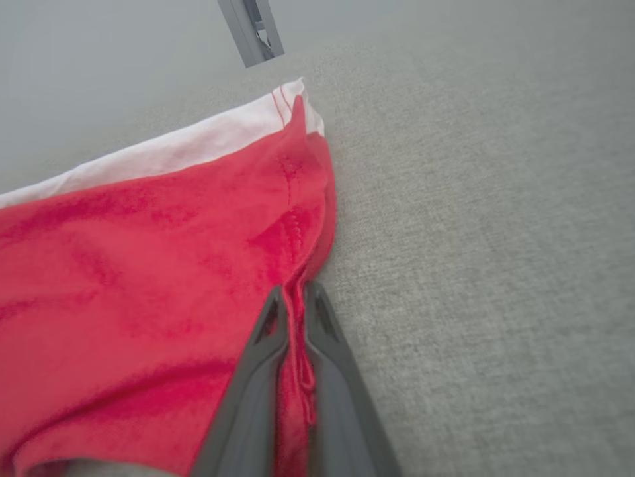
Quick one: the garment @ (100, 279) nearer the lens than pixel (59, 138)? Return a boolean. true
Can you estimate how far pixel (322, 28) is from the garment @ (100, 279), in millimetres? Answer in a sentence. A string stretched from the garment @ (100, 279) to pixel (322, 28) would measure 564 mm.
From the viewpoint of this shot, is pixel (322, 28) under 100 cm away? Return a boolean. true
